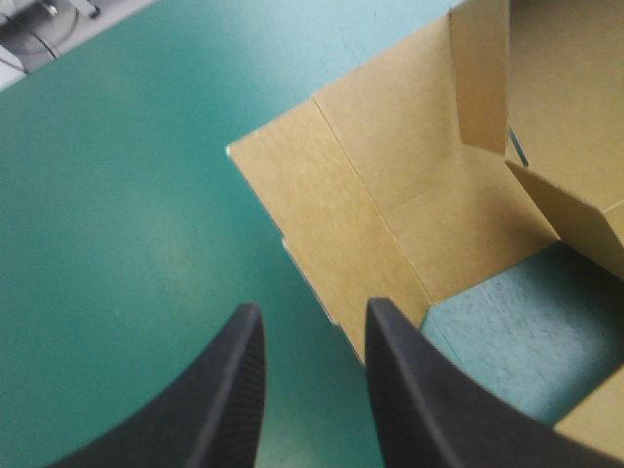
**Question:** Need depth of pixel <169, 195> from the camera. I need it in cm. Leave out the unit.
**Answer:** 47.7

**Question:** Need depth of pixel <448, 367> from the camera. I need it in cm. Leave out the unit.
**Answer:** 8.5

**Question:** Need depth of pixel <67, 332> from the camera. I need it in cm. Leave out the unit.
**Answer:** 45.1

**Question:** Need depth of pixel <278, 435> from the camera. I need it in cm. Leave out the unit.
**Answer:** 36.5

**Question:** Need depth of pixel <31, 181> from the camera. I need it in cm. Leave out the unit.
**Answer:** 53.9

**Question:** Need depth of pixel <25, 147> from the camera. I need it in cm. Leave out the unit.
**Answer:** 56.2

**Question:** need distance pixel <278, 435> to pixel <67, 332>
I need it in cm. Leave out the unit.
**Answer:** 22.5

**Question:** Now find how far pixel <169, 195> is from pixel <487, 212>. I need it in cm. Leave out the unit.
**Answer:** 29.5

